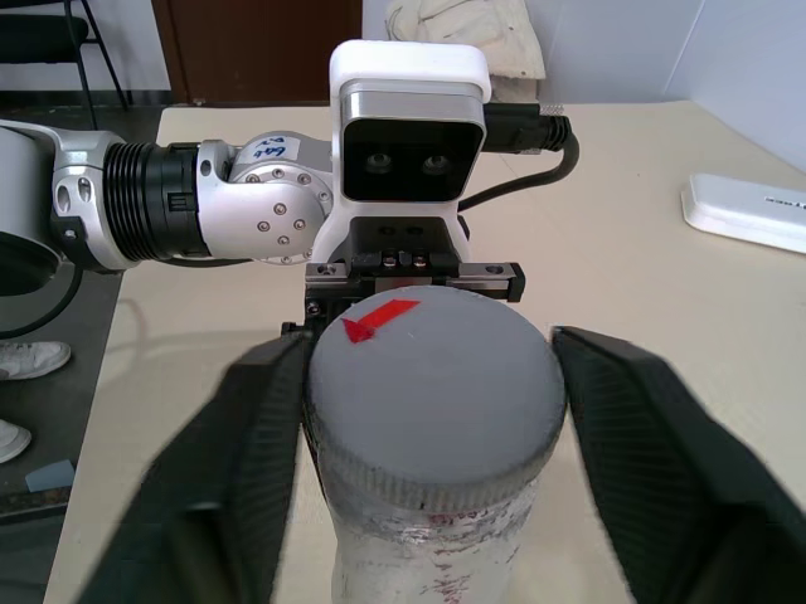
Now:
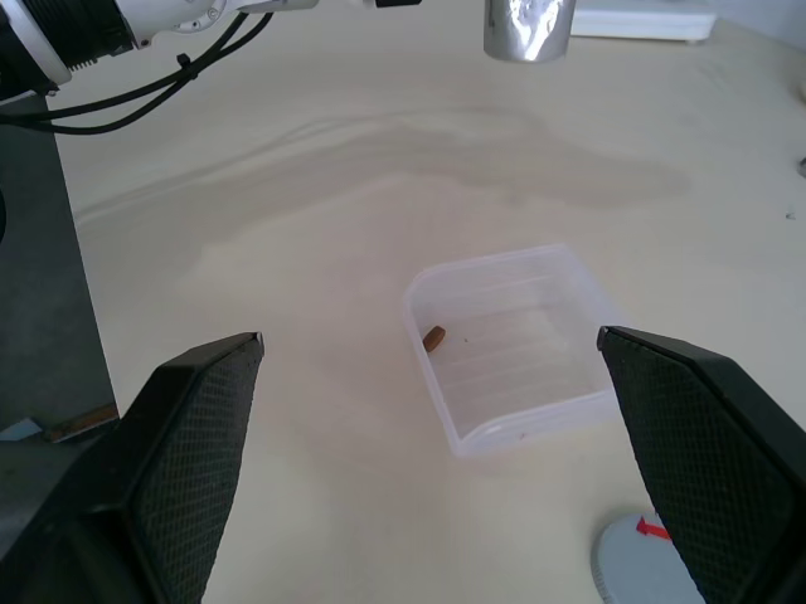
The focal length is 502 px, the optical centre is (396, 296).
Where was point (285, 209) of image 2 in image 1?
hidden
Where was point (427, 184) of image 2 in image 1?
hidden
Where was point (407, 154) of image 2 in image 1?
hidden
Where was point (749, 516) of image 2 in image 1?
on the gripper
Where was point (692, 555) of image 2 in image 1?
on the gripper
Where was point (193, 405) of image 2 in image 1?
on the gripper
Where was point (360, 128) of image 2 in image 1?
hidden
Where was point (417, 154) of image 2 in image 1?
hidden
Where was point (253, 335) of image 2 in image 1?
on the gripper
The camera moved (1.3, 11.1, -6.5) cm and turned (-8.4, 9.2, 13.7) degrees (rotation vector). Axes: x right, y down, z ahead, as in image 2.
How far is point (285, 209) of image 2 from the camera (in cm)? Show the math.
Match in image 1: hidden, so can't triangulate
Depth ≈ 36.7 cm
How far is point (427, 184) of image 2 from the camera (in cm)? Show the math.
Match in image 1: hidden, so can't triangulate
Depth ≈ 39.2 cm
